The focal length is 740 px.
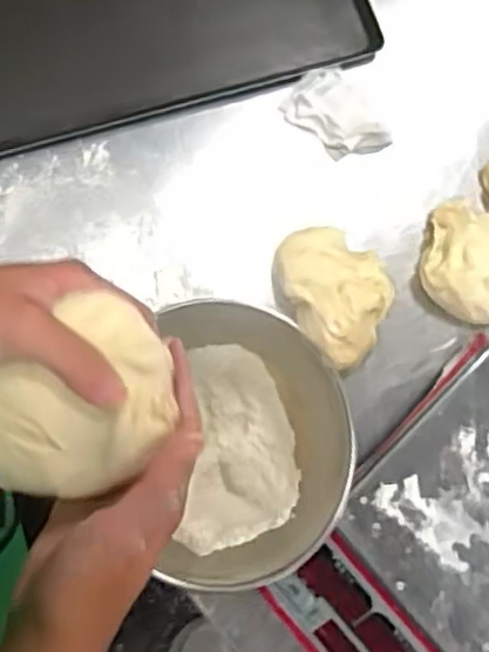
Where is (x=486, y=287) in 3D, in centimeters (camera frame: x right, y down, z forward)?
(24.1, -4.4, 77.2)

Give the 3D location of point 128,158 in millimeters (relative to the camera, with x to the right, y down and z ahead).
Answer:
(-125, -181, 775)

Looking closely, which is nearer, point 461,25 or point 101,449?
point 101,449

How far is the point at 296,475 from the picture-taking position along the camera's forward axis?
28.98 inches

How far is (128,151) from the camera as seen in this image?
775 mm

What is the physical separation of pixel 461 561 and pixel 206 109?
1.611 feet

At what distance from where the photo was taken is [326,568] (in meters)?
0.696

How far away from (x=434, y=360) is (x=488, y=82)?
33.3 centimetres

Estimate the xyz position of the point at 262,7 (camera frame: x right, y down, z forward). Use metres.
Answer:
(0.021, -0.365, 0.802)

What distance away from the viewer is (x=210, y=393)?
748 millimetres

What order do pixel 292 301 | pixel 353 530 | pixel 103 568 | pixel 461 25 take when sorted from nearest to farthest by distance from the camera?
pixel 103 568 < pixel 353 530 < pixel 292 301 < pixel 461 25

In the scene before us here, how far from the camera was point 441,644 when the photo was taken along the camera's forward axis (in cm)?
66.6

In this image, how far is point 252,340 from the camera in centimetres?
74.9

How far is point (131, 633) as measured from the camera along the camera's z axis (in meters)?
1.412

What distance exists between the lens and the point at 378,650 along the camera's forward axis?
70.2 centimetres

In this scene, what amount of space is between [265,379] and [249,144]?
26.0 centimetres

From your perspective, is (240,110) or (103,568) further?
(240,110)

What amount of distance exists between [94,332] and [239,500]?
0.392 m

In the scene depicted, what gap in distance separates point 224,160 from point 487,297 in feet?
1.001

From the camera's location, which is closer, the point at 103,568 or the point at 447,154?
the point at 103,568

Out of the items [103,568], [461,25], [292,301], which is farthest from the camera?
[461,25]

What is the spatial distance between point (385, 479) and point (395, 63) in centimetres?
46.1

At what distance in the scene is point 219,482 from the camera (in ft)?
2.417
